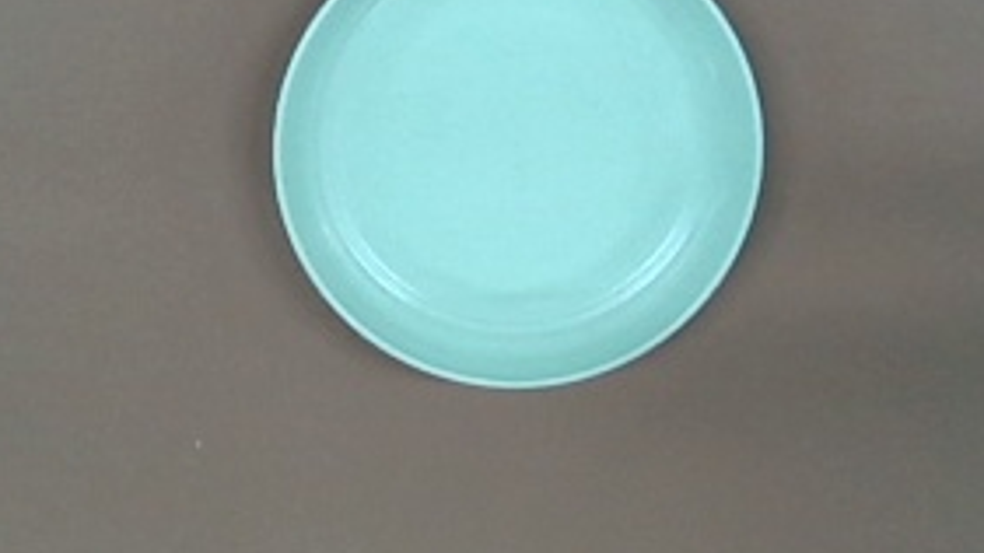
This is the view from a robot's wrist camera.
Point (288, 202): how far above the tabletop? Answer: 2.2cm
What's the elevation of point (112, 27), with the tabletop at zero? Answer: 0.0cm
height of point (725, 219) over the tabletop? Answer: 1.7cm
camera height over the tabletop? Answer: 56.3cm
